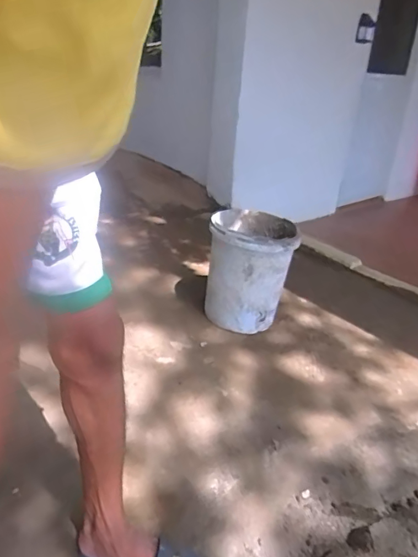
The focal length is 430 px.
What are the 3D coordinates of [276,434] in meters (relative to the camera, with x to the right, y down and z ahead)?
(0.168, 0.392, 1.089)

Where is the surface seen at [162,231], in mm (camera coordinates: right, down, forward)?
(-240, -245, 2253)

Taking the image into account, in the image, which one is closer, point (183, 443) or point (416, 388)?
point (183, 443)

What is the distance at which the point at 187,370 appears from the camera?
127.3 cm

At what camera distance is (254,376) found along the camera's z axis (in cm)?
128.2

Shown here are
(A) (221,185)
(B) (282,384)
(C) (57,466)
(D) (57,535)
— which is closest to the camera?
(D) (57,535)

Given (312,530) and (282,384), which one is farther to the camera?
(282,384)

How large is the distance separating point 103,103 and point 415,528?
2.903 ft

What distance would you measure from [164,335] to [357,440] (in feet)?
2.15

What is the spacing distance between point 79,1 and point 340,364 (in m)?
1.39

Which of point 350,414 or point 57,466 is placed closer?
point 57,466

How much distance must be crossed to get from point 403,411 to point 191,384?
0.60 meters

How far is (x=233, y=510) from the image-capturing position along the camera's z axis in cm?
87.7

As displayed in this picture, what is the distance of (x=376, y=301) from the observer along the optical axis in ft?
6.83

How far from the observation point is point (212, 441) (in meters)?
1.03

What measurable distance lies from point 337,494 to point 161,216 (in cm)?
176.2

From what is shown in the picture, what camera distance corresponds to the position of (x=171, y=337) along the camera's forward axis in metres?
1.42

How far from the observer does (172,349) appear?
1362 millimetres

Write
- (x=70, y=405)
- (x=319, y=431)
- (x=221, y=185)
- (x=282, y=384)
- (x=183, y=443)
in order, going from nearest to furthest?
(x=70, y=405)
(x=183, y=443)
(x=319, y=431)
(x=282, y=384)
(x=221, y=185)

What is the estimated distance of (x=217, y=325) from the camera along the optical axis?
1500 millimetres

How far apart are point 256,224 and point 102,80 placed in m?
1.40

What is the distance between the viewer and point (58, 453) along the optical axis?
0.95m

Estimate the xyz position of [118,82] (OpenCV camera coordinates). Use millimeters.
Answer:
(-40, -87, 193)
